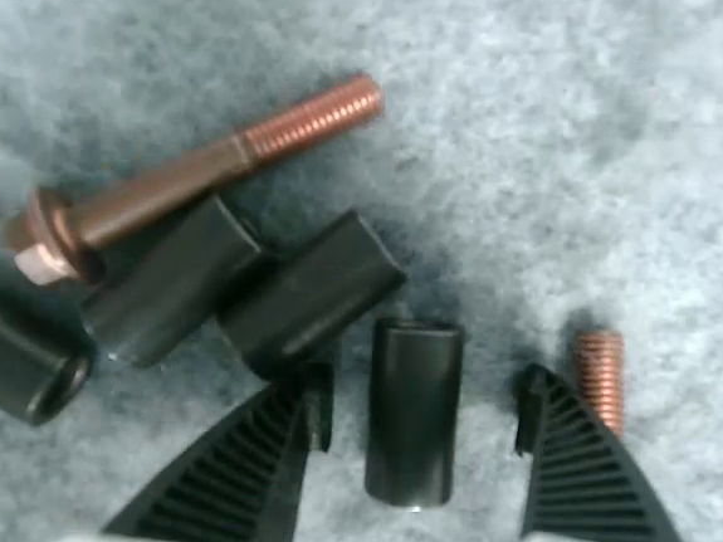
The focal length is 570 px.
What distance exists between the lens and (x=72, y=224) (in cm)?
10.2

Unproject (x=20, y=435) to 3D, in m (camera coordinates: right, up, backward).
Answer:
(-0.067, -0.032, -0.113)

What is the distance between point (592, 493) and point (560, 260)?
0.04 m

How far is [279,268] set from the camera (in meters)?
0.10

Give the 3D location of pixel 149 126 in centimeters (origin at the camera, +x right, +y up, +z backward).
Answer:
(-4.0, 2.7, -10.8)

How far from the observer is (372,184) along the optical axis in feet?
0.36

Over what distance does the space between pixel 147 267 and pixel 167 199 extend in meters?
0.01

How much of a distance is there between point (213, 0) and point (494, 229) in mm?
68

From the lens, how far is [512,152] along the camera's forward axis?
108mm

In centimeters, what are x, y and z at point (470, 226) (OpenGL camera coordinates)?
(2.1, 0.9, -10.9)

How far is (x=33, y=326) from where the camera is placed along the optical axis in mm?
111

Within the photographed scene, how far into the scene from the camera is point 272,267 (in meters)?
0.11

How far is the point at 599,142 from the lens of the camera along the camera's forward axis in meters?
0.11

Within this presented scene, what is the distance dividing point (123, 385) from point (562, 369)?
86 millimetres

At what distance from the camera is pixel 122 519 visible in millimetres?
80

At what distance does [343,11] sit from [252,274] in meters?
0.05

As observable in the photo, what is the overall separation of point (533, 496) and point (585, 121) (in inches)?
2.70

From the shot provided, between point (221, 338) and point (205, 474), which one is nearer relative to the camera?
point (205, 474)

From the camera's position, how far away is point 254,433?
0.315ft
